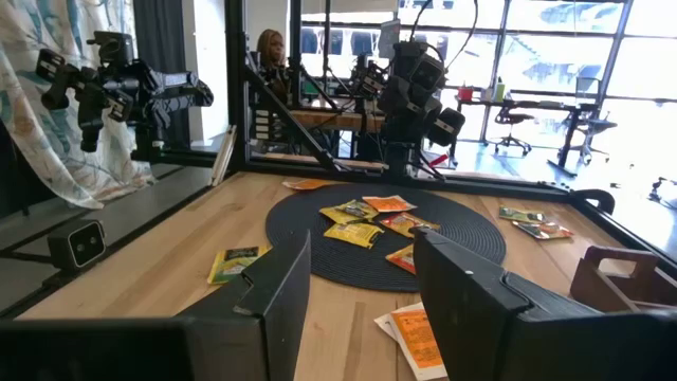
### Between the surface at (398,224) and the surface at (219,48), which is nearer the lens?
the surface at (398,224)

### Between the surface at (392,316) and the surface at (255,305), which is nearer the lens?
the surface at (255,305)

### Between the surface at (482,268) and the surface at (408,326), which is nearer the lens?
the surface at (482,268)

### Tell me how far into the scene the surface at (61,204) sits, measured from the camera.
approximately 262.6 cm

